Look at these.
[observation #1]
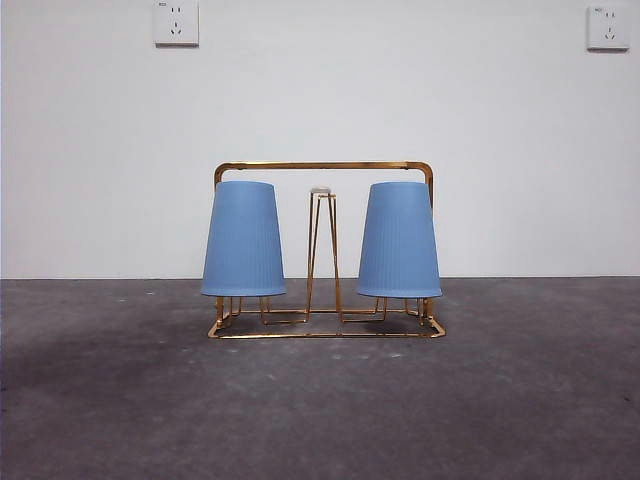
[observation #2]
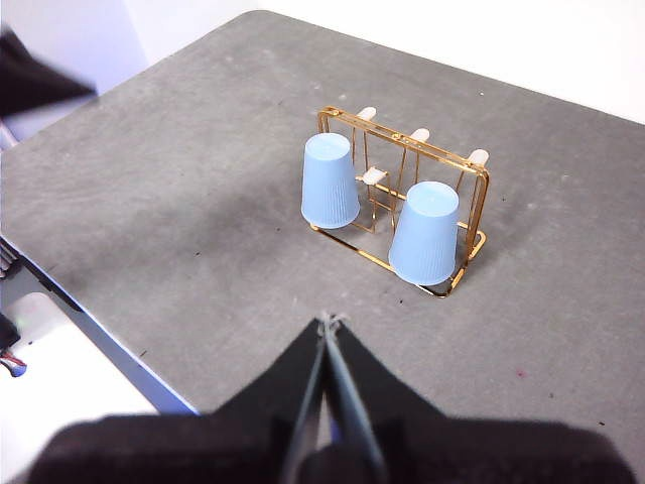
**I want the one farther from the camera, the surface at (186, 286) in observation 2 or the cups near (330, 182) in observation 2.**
the surface at (186, 286) in observation 2

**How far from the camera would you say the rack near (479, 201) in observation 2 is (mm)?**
approximately 504mm

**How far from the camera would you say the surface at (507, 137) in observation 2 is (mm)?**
approximately 753mm

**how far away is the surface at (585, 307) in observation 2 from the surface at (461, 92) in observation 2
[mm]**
approximately 459mm

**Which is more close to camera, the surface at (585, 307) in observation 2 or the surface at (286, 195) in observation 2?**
the surface at (585, 307) in observation 2

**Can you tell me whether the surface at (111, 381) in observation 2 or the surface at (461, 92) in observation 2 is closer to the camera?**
the surface at (111, 381) in observation 2

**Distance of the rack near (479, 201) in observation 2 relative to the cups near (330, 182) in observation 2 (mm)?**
approximately 170mm

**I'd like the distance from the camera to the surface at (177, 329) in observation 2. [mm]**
approximately 575mm

